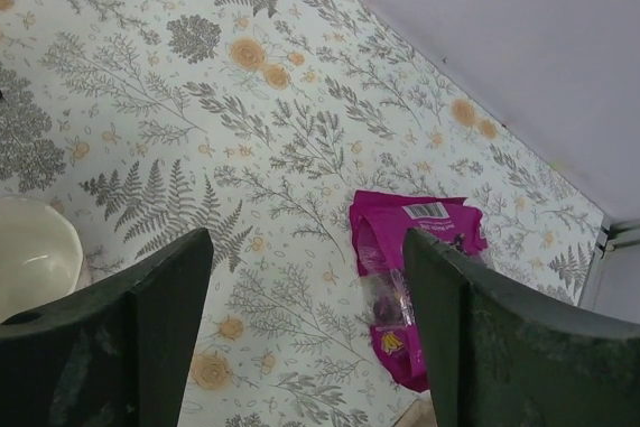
Hey, can you tell whether the mug at x=15, y=252 is left or right of the gripper in this picture? left
Is the magenta packet at x=380, y=217 offset to the left relative to the end effector? Return a boolean. false
Moving forward 40 mm, would the gripper's fingertips go farther than the mug at x=15, y=252? Return a boolean. false
